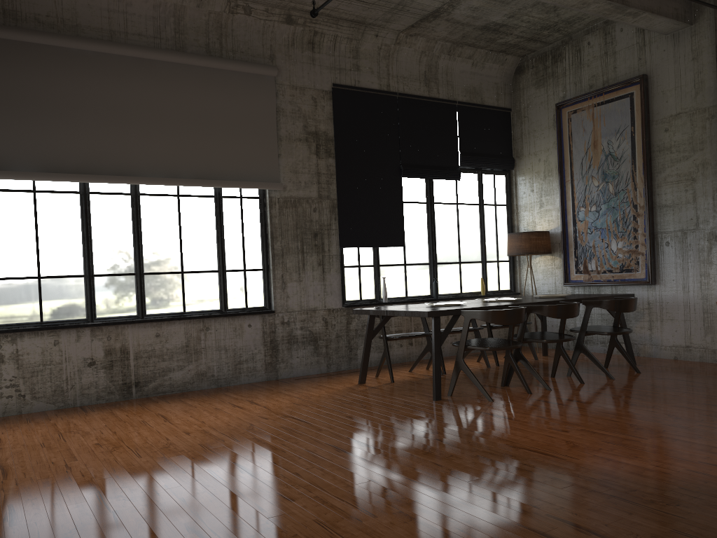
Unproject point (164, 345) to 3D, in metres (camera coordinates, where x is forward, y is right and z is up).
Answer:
(8.14, -2.54, -0.73)

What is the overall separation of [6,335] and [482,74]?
861 centimetres

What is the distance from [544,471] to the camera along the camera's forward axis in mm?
4289

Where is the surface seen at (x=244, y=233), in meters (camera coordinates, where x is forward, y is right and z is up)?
(8.85, -1.62, 0.79)

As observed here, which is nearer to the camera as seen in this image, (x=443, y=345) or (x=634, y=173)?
(x=634, y=173)

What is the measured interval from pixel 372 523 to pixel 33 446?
375 cm

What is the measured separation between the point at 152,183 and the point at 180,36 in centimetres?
206

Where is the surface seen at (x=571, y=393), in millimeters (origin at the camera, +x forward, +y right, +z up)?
(6958, 2390, -1169)

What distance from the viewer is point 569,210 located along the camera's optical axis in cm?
1046

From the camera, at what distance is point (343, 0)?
861cm

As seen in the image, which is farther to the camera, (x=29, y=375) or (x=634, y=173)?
(x=634, y=173)

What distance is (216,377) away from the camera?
334 inches

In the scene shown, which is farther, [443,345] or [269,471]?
[443,345]

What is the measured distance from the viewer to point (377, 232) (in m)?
9.93

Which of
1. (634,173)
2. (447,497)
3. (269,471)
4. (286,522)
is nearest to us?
(286,522)

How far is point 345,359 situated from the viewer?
31.4 feet

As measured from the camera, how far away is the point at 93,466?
4.94m

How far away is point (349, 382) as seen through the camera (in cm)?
844

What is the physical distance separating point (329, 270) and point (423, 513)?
19.9ft

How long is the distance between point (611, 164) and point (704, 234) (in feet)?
6.02

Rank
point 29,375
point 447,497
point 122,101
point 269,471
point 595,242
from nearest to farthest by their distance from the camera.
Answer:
1. point 447,497
2. point 269,471
3. point 29,375
4. point 122,101
5. point 595,242

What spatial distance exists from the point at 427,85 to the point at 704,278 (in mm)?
5235

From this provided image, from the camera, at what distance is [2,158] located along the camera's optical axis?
7.16 metres
